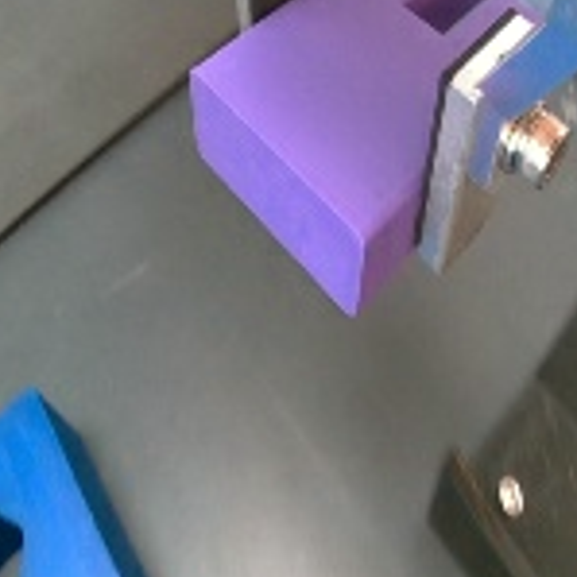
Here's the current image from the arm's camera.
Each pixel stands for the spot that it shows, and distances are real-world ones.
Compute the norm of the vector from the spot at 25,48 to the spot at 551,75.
The distance is about 329 mm.

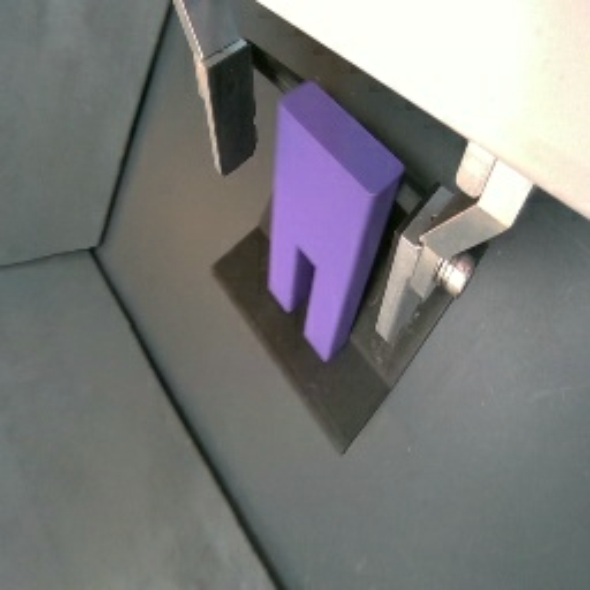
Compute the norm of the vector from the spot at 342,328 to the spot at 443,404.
The distance is about 66 mm.

